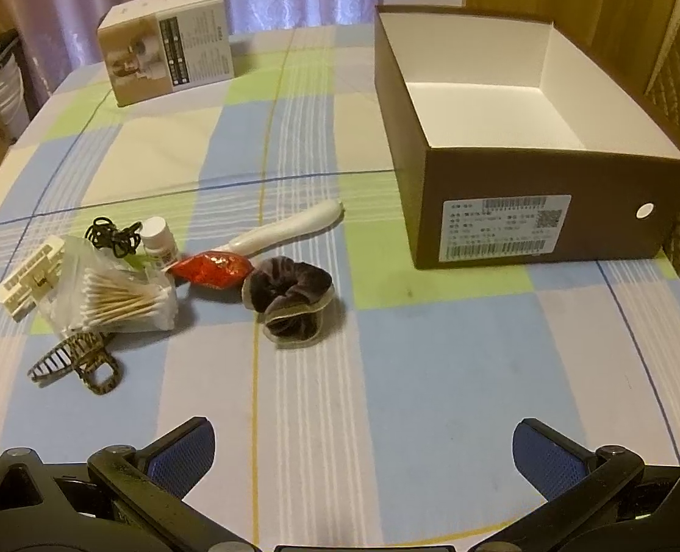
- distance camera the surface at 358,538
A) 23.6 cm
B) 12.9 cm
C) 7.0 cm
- A) 23.6 cm
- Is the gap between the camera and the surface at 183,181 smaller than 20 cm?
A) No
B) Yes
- A) No
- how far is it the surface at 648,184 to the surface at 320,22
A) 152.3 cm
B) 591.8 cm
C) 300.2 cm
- A) 152.3 cm
